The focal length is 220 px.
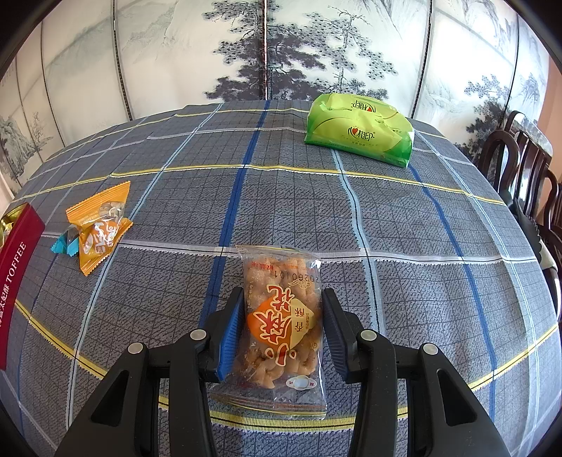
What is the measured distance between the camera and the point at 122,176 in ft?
0.736

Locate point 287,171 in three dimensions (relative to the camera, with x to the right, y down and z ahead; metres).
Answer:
(0.006, -0.069, 0.215)

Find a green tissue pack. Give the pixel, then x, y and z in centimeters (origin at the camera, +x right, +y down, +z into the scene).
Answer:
(358, 133), at (8.9, -12.1, 21.8)

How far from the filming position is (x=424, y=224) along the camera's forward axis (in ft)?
0.560

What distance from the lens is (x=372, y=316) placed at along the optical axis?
0.120 meters

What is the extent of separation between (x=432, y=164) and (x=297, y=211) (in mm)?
243

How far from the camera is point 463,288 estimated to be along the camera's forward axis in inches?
4.99

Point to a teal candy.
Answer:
(61, 242)

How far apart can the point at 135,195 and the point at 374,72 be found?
667 millimetres

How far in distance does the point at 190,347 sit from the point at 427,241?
0.189 metres

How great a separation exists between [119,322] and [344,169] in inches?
9.86

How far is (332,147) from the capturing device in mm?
247

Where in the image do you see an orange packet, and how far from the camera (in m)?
(100,228), 0.131 m

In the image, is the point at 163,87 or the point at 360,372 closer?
the point at 360,372

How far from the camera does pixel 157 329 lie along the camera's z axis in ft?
0.363

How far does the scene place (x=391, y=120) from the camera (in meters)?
0.216

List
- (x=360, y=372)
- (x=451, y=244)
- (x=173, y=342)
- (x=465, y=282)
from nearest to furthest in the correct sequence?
(x=360, y=372), (x=173, y=342), (x=465, y=282), (x=451, y=244)

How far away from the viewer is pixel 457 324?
109mm

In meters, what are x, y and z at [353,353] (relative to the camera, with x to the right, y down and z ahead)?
(0.027, 0.042, 0.069)

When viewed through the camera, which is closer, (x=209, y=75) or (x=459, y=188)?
(x=459, y=188)
